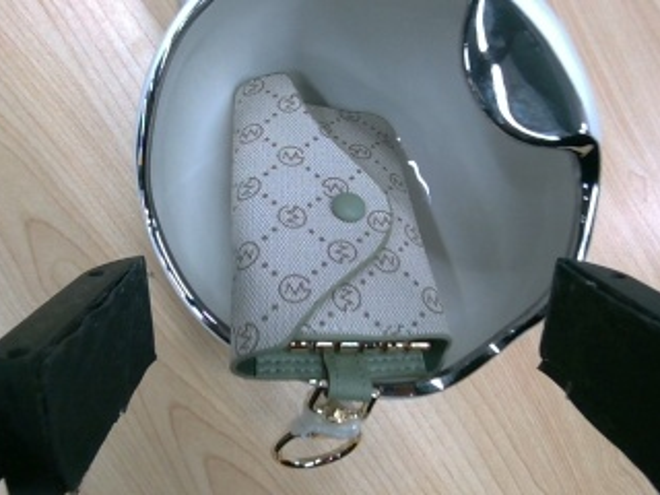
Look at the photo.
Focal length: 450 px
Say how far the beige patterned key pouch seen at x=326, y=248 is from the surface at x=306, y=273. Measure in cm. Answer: 1.0 cm.
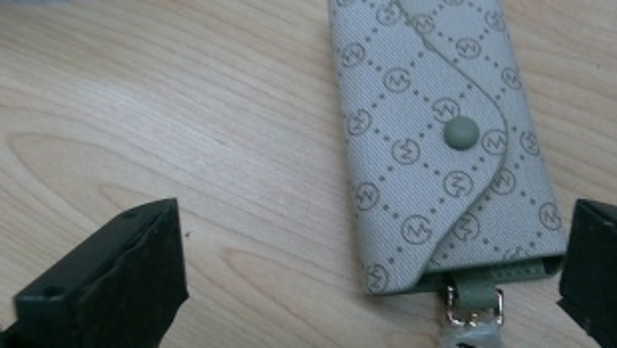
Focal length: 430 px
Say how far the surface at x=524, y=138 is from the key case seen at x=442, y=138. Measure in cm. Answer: 2.8 cm.
